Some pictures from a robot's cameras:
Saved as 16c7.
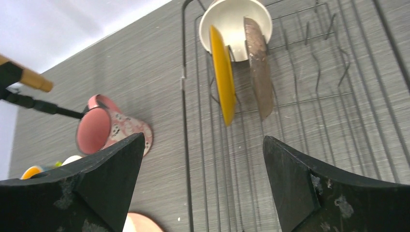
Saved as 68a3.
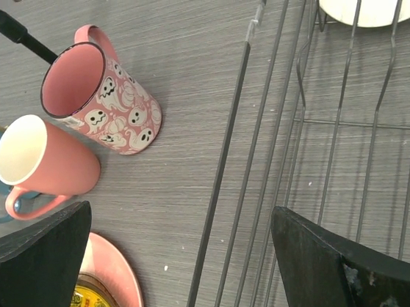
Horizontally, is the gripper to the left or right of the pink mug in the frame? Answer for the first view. right
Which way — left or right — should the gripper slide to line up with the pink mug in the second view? left
